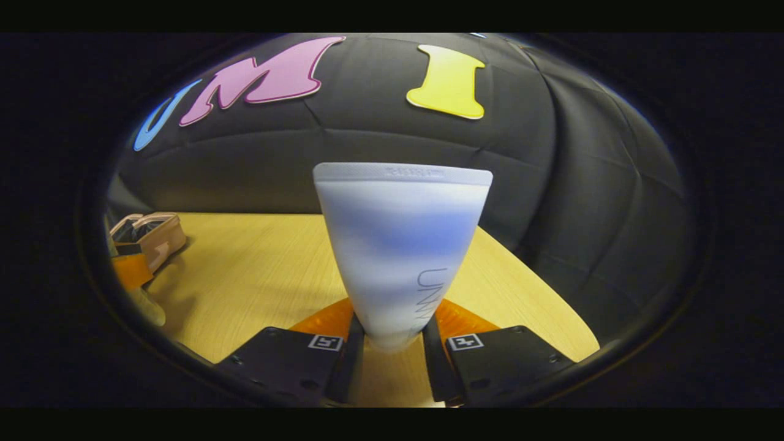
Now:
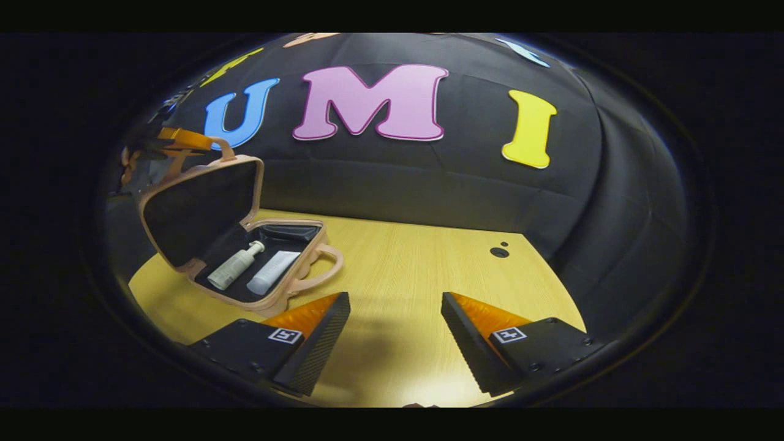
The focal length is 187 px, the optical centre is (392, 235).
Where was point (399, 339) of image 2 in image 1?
out of view
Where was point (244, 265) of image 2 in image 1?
out of view
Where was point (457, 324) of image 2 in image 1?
on the gripper
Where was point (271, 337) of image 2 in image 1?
on the gripper
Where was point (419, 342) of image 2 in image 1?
out of view
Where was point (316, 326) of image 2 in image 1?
on the gripper
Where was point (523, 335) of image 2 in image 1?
on the gripper
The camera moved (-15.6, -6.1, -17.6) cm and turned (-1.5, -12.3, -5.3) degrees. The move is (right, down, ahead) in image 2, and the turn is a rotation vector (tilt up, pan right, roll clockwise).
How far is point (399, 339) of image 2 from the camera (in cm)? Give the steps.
Same point in image 1: out of view, so can't triangulate
Estimated depth ≈ 22.7 cm
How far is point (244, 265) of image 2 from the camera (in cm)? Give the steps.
Same point in image 1: out of view, so can't triangulate
Estimated depth ≈ 27.0 cm
